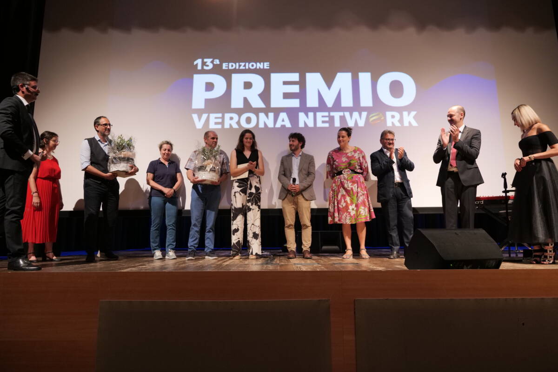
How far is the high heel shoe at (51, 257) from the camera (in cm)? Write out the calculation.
Edge pixels: (42, 258), (60, 259)
True size parallel to the image plane ≈ 21.9 cm
Size in pixels = sqrt((60 - 42)^2 + (259 - 258)^2) = 18 px
Focal length ≈ 370 px
Depth = focal length * true size / size in pixels = 370 * 21.9 / 18 = 450.2 cm
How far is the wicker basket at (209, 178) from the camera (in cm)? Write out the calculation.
Edge pixels: (195, 176), (219, 177)
True size parallel to the image plane ≈ 31.1 cm
Size in pixels = sqrt((219 - 195)^2 + (177 - 176)^2) = 24 px
Depth = focal length * true size / size in pixels = 370 * 31.1 / 24 = 479.5 cm
